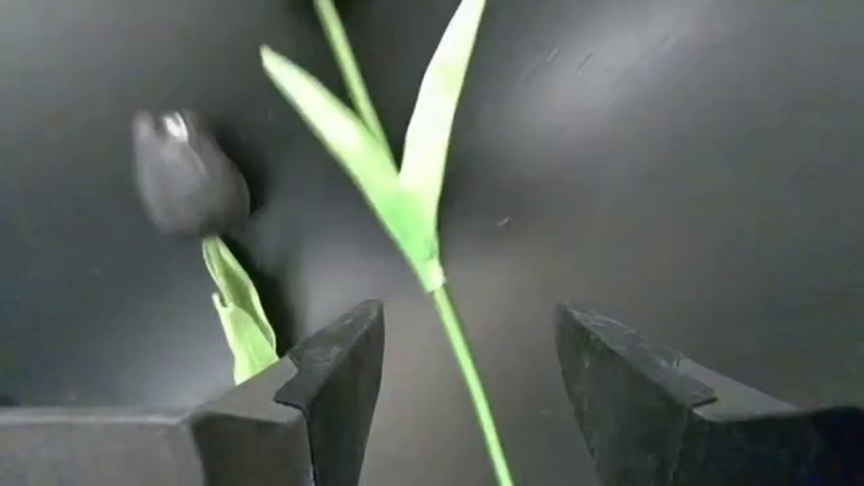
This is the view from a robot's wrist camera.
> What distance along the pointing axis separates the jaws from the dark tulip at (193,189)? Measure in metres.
0.061
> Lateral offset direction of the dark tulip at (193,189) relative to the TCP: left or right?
left
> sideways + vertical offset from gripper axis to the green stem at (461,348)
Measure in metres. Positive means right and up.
(0.002, -0.056)
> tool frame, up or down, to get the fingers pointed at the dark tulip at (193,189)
up
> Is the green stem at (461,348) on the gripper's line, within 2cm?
No.
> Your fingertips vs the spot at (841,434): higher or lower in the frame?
Higher.
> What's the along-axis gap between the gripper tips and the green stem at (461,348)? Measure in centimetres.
7.5
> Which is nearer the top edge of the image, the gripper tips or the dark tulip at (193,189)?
The dark tulip at (193,189).
